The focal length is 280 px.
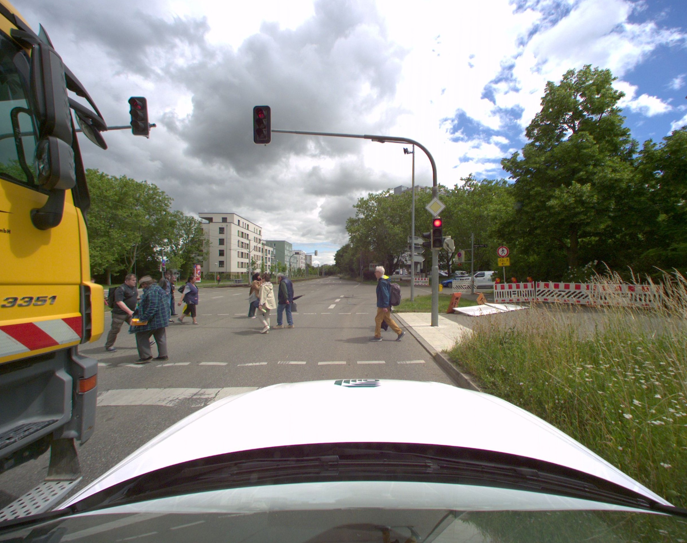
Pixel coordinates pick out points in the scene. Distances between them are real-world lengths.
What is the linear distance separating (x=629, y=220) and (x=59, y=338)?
17935 mm

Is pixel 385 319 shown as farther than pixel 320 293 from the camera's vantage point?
No

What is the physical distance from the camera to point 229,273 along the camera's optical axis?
239 feet

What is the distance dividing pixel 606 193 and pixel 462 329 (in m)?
15.3

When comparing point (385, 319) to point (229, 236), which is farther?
point (229, 236)

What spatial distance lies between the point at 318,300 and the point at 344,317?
613cm

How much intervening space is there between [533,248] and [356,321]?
16.3 m

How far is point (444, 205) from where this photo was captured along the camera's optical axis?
777cm

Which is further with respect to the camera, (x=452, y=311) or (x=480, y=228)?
(x=480, y=228)

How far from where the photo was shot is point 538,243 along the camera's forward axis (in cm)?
1828

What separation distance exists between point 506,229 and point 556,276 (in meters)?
5.05

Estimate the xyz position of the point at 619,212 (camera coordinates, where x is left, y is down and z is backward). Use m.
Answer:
(-12.36, -2.58, -11.93)

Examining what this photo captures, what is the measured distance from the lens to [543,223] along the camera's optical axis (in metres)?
15.2

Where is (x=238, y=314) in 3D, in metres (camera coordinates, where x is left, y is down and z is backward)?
(4.21, 1.69, -11.21)

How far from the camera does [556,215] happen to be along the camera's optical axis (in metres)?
13.3

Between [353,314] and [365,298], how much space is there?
642 centimetres

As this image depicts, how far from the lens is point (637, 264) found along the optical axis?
37.9 ft

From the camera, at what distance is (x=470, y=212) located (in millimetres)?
31331

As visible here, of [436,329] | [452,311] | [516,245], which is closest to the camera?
[436,329]

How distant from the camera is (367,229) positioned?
144ft

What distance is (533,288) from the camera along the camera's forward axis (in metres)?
16.8

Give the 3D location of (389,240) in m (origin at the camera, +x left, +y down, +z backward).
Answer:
(-6.98, -4.66, -41.45)

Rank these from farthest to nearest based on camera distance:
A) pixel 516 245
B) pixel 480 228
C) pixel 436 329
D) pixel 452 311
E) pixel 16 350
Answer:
1. pixel 480 228
2. pixel 516 245
3. pixel 452 311
4. pixel 436 329
5. pixel 16 350
